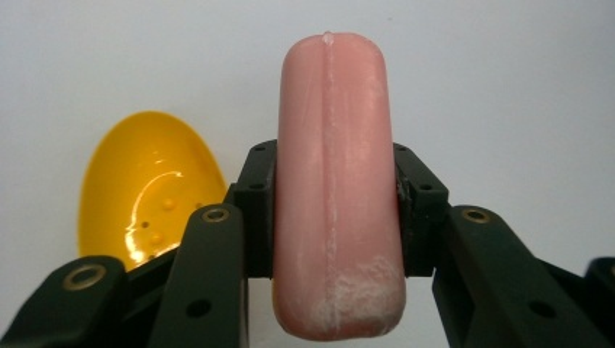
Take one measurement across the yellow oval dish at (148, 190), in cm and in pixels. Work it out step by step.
Real span ≈ 8.1 cm
Edge pixels: (80, 254), (196, 134)
Apparent span = sqrt((196 - 80)^2 + (254 - 134)^2) = 167 px
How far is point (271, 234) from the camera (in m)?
0.09
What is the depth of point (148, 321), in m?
0.06
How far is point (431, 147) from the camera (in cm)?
26.0
